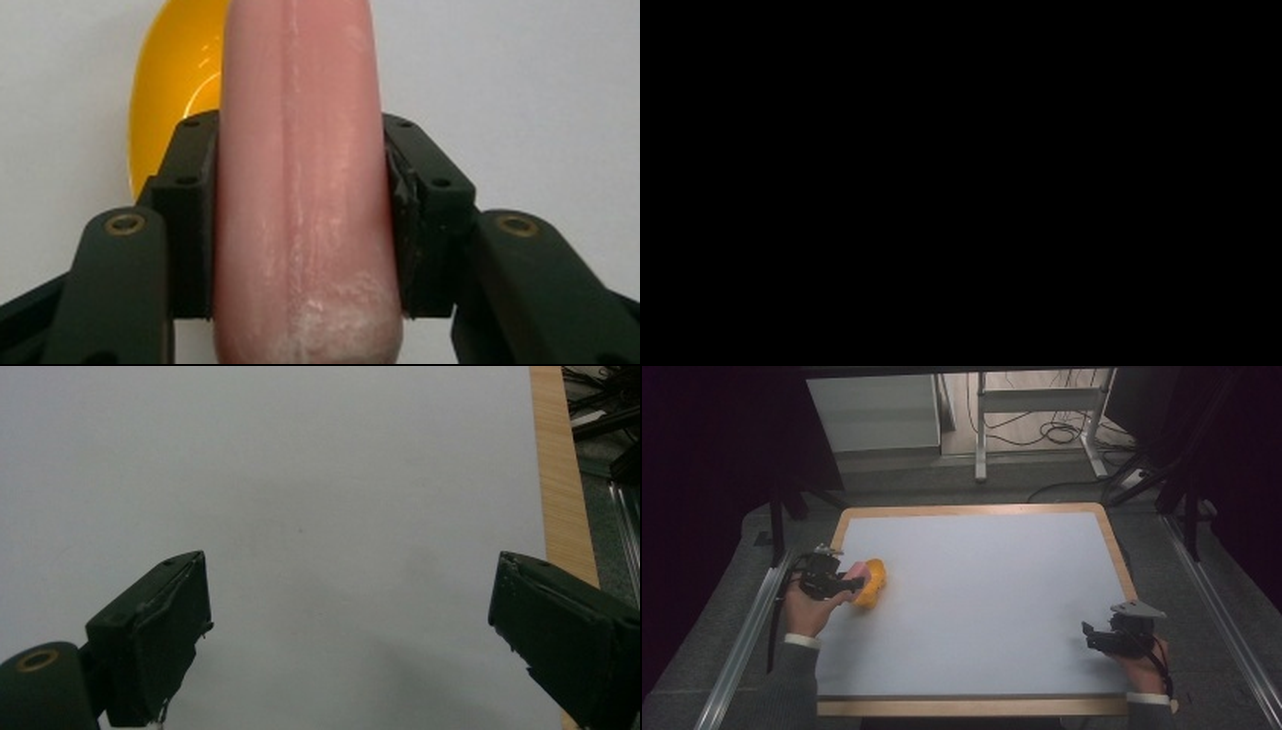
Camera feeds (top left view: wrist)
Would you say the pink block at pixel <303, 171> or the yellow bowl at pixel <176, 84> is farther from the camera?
yellow bowl
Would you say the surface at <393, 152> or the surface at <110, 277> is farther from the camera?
surface at <393, 152>
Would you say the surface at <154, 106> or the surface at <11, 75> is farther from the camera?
surface at <11, 75>
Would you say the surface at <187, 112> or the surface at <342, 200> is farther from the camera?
surface at <187, 112>
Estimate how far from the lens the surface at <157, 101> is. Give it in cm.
16.4
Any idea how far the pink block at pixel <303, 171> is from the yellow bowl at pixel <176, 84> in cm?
10.9
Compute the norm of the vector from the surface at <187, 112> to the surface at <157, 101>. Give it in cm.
1.8
